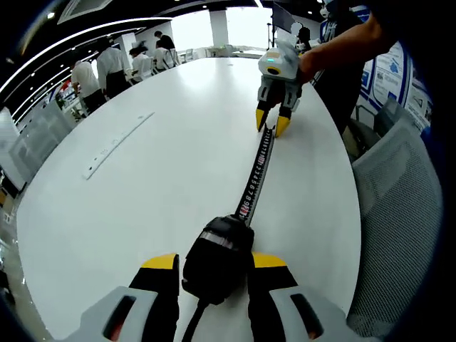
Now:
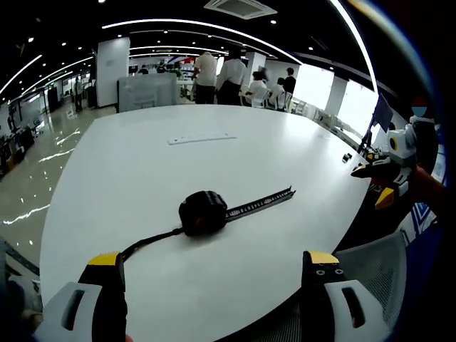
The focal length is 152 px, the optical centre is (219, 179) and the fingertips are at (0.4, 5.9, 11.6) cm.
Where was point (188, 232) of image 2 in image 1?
[219, 300]
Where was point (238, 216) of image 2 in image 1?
[251, 208]
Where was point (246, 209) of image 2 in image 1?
[251, 190]
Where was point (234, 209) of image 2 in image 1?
[240, 205]
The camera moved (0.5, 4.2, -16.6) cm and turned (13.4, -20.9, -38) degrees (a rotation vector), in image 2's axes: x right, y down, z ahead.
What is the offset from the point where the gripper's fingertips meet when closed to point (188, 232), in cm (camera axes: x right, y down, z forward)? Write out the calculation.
Same point in image 1: (219, 300)
Lens distortion: too large to triangulate
Depth ~ 27.0 cm
Right of the camera ~ -5.9 cm
Down from the camera ~ 9.9 cm
From the fingertips = (right, down, depth) - fingertips = (-5.9, 9.9, 27.0) - (0.4, 5.9, 11.6) = (-6.3, 4.0, 15.4) cm
Would the fingertips close on that exact spot? no
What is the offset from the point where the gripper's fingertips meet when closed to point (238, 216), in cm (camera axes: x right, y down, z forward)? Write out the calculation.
Same point in image 1: (251, 208)
Lens distortion: small
Without the rotation = (251, 208) rotated by (-13.4, 20.9, 38) degrees = (273, 290)
Disparity in y = 290 - 216 = 74 px
Pixels from centre = 290 - 179 = 111 px
Depth = (focal length * move down - pixels from centre * move ahead) / disparity = (152 * 4.2 - 111 * (-16.6)) / 74 = (638.4 - (-1842.6)) / 74 = 2481 / 74 = 33.5 cm
Right of the camera = (x - centre x) * depth / focal length = (238 - 219) * 33.5 / 152 = 4.2 cm
Down from the camera = (y - centre y) * depth / focal length = (216 - 179) * 33.5 / 152 = 8.2 cm
From the fingertips = (right, down, depth) - fingertips = (4.2, 8.2, 33.5) - (0.4, 5.9, 11.6) = (3.8, 2.3, 21.9) cm
Would the fingertips close on that exact spot? no
